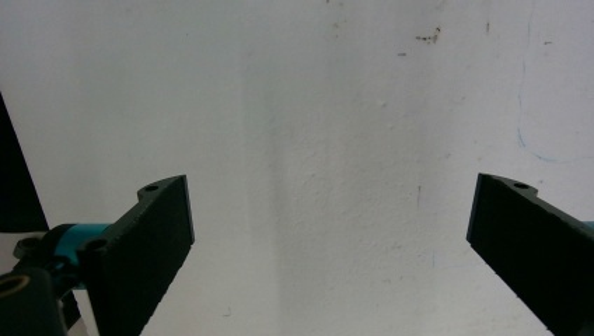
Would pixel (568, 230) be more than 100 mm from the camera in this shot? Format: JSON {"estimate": false}
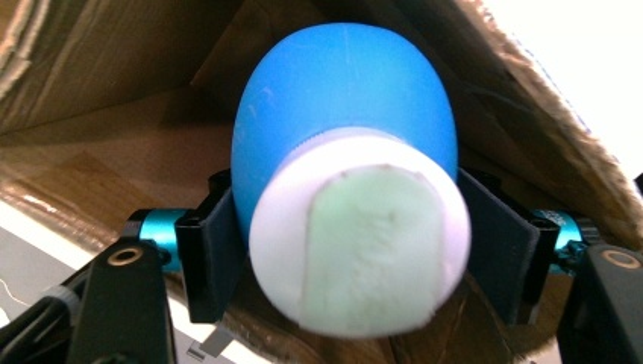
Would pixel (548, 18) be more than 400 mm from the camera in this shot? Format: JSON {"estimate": false}
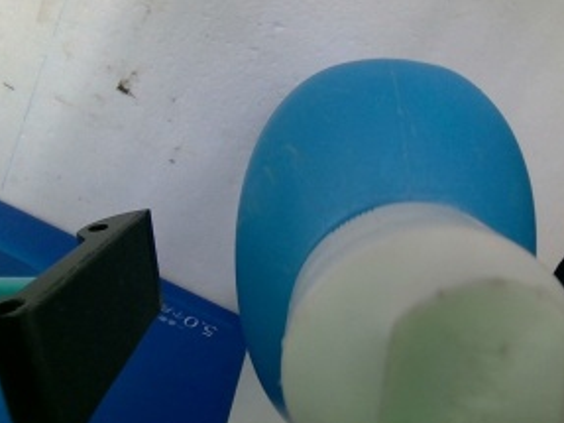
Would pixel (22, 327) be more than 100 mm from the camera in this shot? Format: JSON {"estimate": false}
